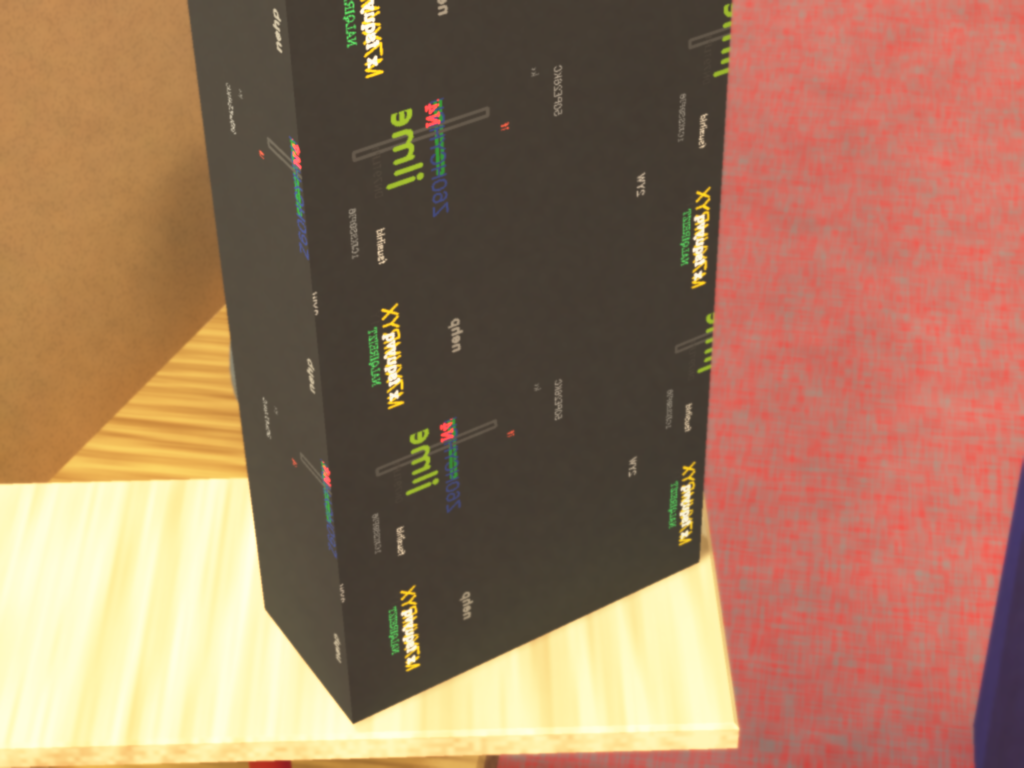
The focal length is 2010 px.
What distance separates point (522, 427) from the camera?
1.343 ft

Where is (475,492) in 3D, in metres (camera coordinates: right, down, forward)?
(-0.007, 0.022, 0.412)

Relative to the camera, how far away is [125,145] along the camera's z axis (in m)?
0.736

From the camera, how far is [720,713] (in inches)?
17.00

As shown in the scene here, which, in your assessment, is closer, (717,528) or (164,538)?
(164,538)

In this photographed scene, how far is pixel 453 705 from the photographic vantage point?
0.435 m

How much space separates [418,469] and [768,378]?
5.225 ft

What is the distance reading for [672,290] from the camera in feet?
1.353

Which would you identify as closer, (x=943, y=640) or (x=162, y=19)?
(x=162, y=19)

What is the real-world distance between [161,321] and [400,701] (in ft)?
1.266

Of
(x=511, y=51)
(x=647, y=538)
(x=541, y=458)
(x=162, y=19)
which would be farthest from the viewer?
(x=162, y=19)

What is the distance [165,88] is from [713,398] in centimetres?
124.4

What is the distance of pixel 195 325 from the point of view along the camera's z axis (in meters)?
0.816

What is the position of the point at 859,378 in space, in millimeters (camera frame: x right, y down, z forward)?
(341, -5, 1966)

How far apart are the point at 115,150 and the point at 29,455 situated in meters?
0.115

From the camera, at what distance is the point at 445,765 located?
636 millimetres

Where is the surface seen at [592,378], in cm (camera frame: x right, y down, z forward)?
(1.7, -0.1, 41.3)

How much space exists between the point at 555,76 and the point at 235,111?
5.8 centimetres

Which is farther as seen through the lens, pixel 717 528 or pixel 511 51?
pixel 717 528

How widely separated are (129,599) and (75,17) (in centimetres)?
29.2

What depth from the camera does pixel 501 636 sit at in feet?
1.449

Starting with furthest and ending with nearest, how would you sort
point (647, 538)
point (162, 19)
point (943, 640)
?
point (943, 640)
point (162, 19)
point (647, 538)

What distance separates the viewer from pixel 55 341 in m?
0.727
